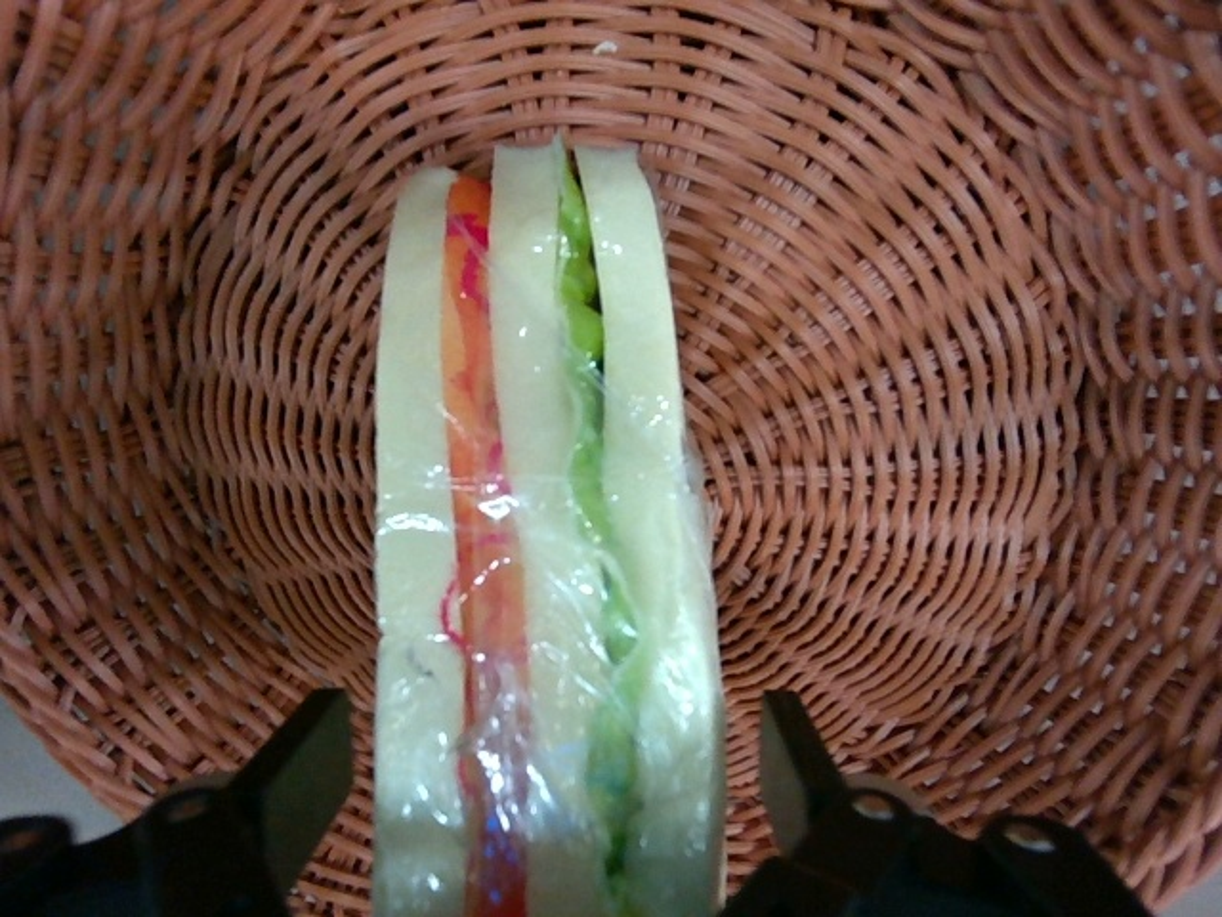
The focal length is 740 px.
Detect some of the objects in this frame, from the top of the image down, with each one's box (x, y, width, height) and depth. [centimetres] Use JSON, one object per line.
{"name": "brown wicker basket", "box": [0, 0, 1222, 913], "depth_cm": 15.2}
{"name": "plastic wrapped sandwich", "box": [374, 143, 350, 774], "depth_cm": 10.4}

